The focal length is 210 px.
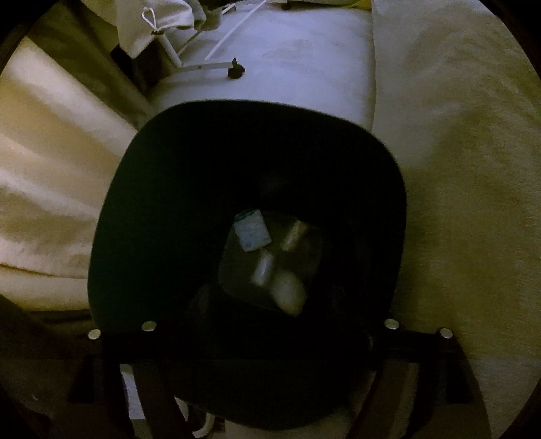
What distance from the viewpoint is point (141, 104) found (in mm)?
421

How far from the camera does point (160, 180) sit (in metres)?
0.18

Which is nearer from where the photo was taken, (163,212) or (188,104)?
(188,104)

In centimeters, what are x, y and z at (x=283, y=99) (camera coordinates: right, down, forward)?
(3.3, -32.2, 45.0)

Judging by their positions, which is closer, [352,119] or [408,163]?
[408,163]

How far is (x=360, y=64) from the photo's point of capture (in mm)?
443

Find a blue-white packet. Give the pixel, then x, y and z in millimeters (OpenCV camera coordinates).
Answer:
[252, 231], at (-31, 7, 358)

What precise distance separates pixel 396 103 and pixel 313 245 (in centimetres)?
25.3

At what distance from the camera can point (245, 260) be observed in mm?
352

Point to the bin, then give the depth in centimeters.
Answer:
[169, 203], 20.9 centimeters

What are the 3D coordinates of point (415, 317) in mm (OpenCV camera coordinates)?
(79, 49, 84)

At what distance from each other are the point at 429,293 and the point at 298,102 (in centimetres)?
49.8

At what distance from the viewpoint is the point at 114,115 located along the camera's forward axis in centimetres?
32.9

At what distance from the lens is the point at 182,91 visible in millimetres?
508

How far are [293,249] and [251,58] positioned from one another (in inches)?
23.81

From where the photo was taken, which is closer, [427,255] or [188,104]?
[427,255]

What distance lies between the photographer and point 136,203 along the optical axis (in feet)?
0.55

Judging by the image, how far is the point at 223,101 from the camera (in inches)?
5.19

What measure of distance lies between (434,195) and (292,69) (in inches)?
22.45
